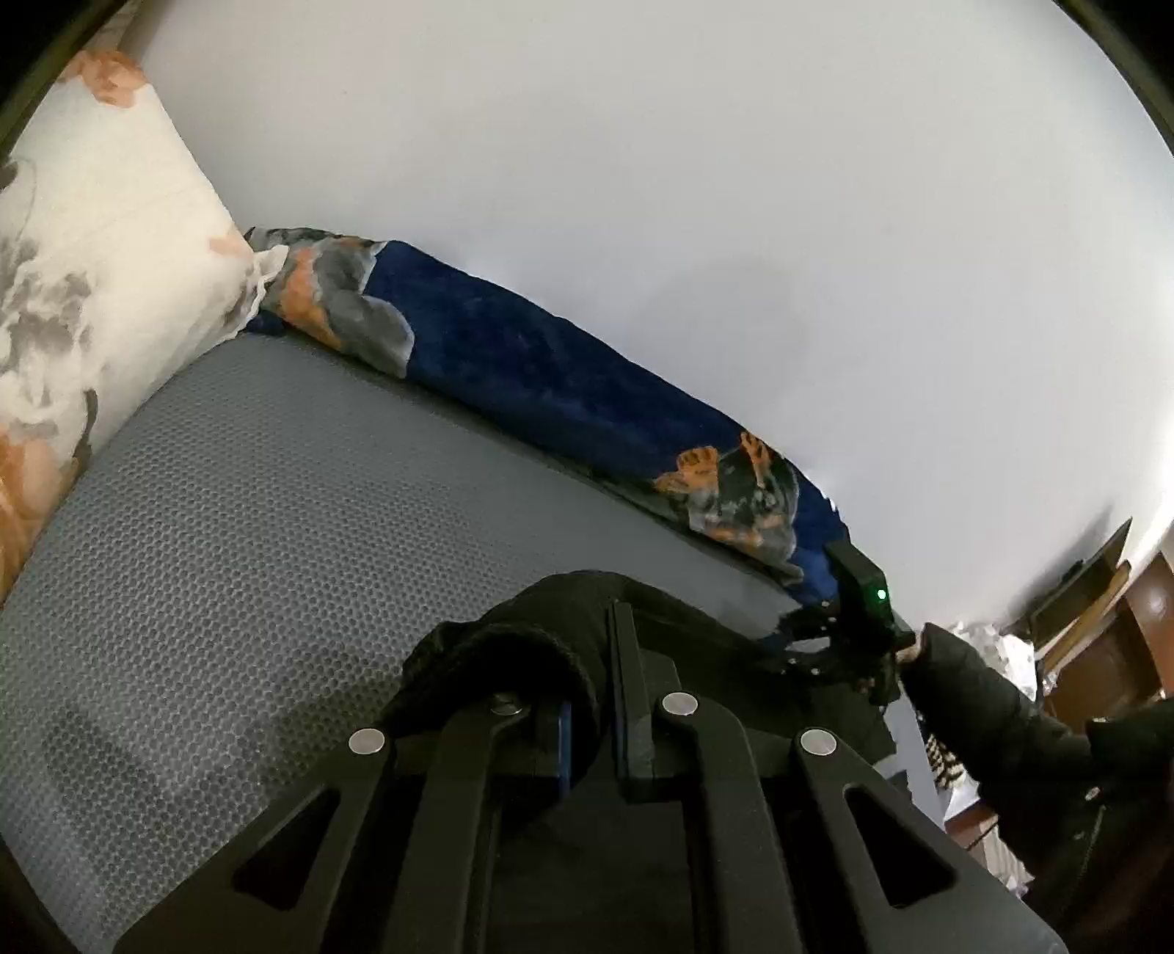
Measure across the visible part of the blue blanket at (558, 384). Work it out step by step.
True size ≈ 11.0 cm
Opposite edges: (528, 443), (585, 332)
Size in the image = √((585 - 528)² + (443 - 332)²) = 125 px
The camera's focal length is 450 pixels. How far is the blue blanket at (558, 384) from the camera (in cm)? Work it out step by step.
Distance from the camera = focal length × true size / size in the image = 450 × 11.0 / 125 = 39.6 cm
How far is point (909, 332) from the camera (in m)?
0.433
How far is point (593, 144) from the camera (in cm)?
31.2
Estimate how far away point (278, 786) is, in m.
0.134
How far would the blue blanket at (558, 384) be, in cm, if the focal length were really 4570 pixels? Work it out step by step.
Distance from the camera = focal length × true size / size in the image = 4570 × 11.0 / 125 = 402.2 cm
